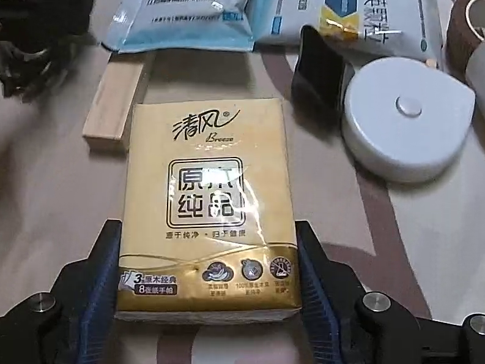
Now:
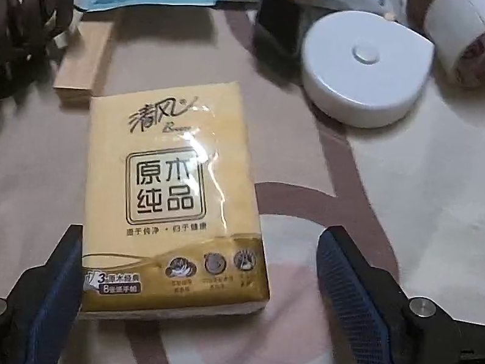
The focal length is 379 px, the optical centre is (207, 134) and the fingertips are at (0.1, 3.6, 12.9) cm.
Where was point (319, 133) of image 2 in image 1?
[360, 189]
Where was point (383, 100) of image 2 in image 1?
[425, 156]
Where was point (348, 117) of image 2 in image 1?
[389, 173]
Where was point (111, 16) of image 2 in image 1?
[142, 59]
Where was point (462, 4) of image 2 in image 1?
out of view
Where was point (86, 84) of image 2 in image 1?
[116, 131]
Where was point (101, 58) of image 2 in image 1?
[133, 101]
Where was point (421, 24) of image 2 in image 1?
[463, 71]
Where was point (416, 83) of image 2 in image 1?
[457, 137]
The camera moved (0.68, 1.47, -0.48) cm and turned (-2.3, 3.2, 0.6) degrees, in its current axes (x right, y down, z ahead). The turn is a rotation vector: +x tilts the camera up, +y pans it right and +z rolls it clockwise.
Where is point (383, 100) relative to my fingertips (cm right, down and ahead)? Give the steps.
Same point in image 1: (425, 156)
Lens distortion: too large to triangulate
Estimated depth ≈ 12.9 cm
Right of the camera ≈ 6.5 cm
Down from the camera ≈ -1.3 cm
Offset = (right, down, depth) - fingertips = (6.5, -1.3, 12.9) - (0.1, 3.6, 12.9) = (6.4, -4.9, 0.0) cm
Would the fingertips close on that exact spot? no
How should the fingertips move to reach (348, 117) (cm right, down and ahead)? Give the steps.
Same point in image 1: (389, 173)
Lens distortion: too large to triangulate
Estimated depth ≈ 13.5 cm
Right of the camera ≈ 5.3 cm
Down from the camera ≈ -0.6 cm
Offset = (right, down, depth) - fingertips = (5.3, -0.6, 13.5) - (0.1, 3.6, 12.9) = (5.2, -4.2, 0.6) cm
Would the fingertips close on that exact spot? no
